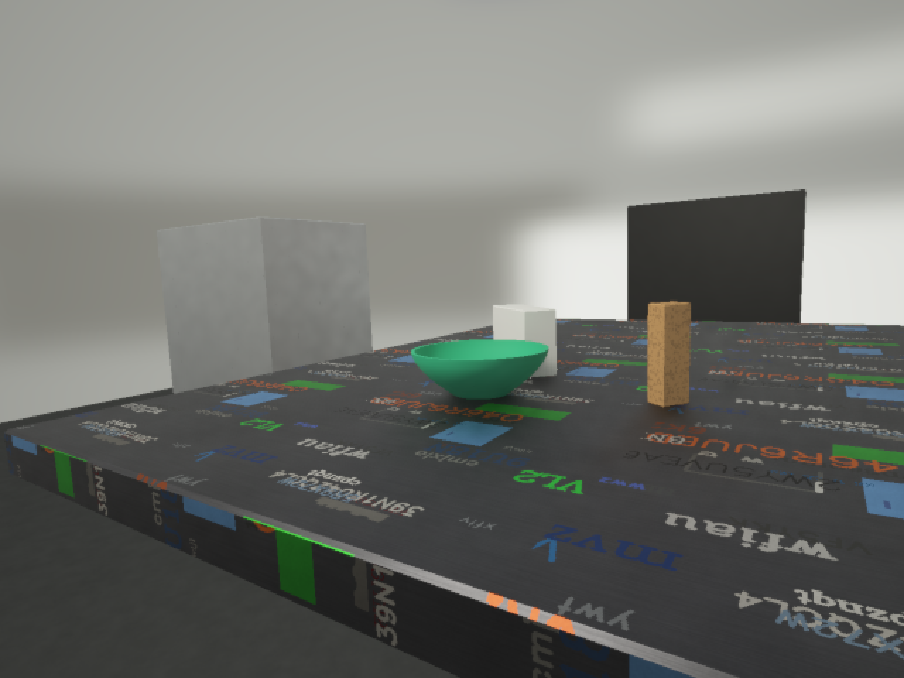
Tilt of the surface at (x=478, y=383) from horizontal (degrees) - 45°
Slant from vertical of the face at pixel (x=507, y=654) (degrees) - 0°
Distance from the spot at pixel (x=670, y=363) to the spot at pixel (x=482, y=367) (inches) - 4 inches
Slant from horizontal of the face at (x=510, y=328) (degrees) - 90°
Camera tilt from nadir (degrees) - 83°
